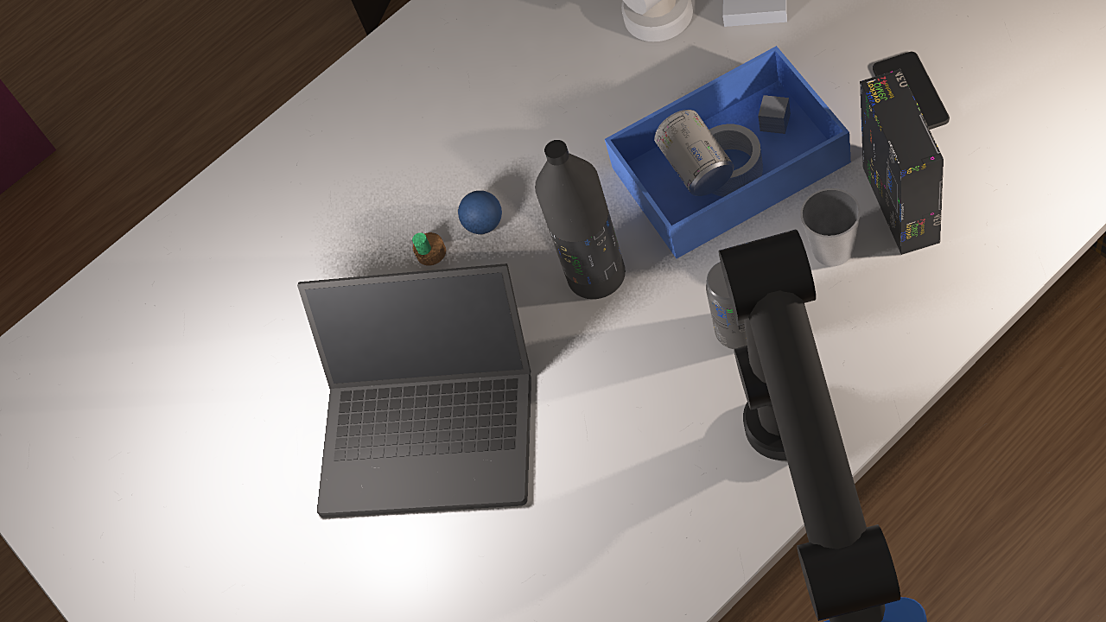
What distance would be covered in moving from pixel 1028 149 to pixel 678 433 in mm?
668

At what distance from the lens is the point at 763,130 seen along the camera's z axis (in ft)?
7.553

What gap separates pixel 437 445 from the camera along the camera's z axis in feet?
6.987

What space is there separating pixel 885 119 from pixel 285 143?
99.6cm

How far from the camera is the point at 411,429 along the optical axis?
84.67 inches

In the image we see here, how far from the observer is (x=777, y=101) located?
2281mm

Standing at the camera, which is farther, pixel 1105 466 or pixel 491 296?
pixel 1105 466

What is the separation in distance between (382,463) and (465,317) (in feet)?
0.781

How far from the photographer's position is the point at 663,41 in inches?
95.98

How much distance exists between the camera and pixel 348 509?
210.6 cm

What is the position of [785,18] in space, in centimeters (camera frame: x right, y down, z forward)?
(36.8, -46.4, 240.1)

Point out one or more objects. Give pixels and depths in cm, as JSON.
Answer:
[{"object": "box", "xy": [901, 161], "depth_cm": 198.9}, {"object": "cup", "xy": [831, 221], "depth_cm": 217.0}]

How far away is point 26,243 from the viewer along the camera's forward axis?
11.775 feet

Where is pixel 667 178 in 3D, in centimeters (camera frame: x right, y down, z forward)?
(17.4, -20.1, 229.6)

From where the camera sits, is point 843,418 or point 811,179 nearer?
point 843,418

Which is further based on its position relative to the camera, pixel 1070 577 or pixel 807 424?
pixel 1070 577

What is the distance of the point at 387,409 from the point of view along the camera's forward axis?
2.175m

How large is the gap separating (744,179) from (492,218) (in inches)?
14.95
